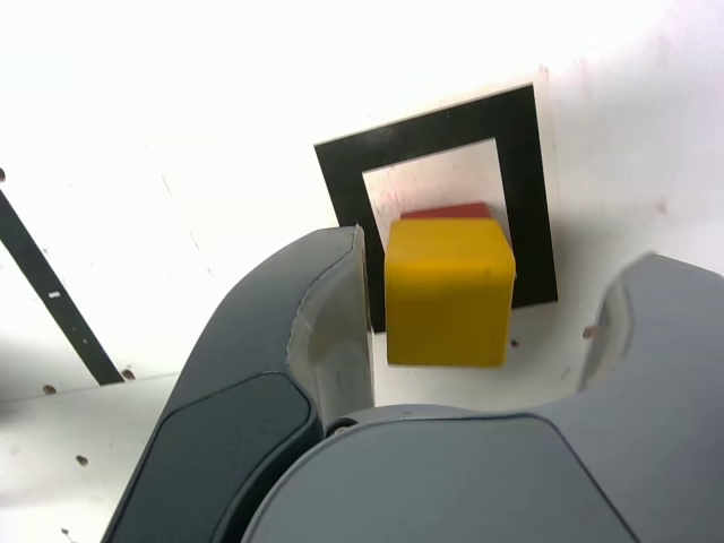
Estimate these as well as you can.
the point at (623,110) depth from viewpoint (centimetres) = 18.2
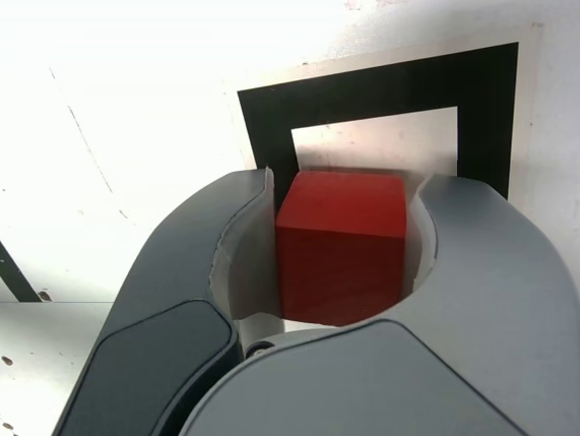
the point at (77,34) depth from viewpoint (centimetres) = 15.2
